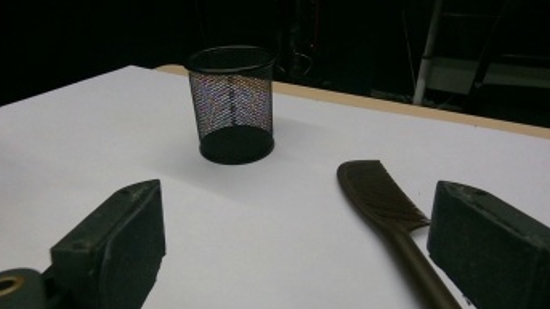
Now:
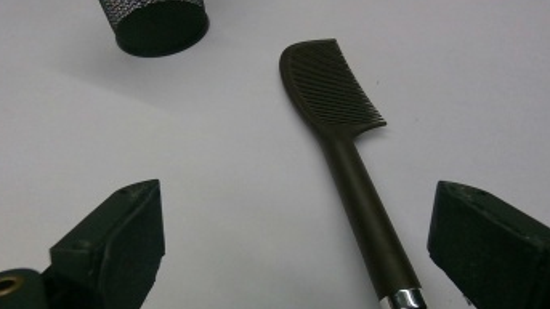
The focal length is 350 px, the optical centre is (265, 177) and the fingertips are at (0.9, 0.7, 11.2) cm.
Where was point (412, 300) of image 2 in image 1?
out of view
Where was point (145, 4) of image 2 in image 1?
[231, 125]
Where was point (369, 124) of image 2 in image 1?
[419, 223]
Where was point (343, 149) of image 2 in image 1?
[403, 240]
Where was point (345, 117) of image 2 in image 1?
[399, 216]
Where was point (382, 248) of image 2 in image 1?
out of view
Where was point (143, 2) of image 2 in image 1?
[230, 124]
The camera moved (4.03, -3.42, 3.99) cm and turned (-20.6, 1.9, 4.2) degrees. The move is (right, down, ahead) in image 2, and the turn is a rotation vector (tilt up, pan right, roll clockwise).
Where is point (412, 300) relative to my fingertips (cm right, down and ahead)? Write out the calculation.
In image 1: out of view, so can't triangulate
Depth by eye: about 13.8 cm
Right of the camera = (x - centre x) * depth / focal length = (412 - 265) * 13.8 / 350 = 5.8 cm
Down from the camera = (y - centre y) * depth / focal length = (300 - 177) * 13.8 / 350 = 4.8 cm
Offset = (right, down, depth) - fingertips = (5.8, 4.8, 13.8) - (0.9, 0.7, 11.2) = (4.9, 4.1, 2.6) cm
Between the fingers? no
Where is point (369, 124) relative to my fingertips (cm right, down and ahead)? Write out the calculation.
In image 1: (419, 223)
Lens distortion: small
With the camera's turn undone = (419, 223) rotated by (20.6, -1.9, -4.2) degrees = (407, 85)
Shift in y = 85 - 124 = -39 px
Pixels from centre = 85 - 177 = -92 px
Depth = (focal length * move down - pixels from centre * move ahead) / shift = (350 * (-3.42) - (-92) * 3.99) / (-39) = (-1197 - (-367.08)) / (-39) = -829.92 / (-39) = 21.3 cm
Right of the camera = (x - centre x) * depth / focal length = (369 - 265) * 21.3 / 350 = 6.3 cm
Down from the camera = (y - centre y) * depth / focal length = (124 - 177) * 21.3 / 350 = -3.2 cm
Offset = (right, down, depth) - fingertips = (6.3, -3.2, 21.3) - (0.9, 0.7, 11.2) = (5.4, -3.9, 10.1) cm
Between the fingers? no
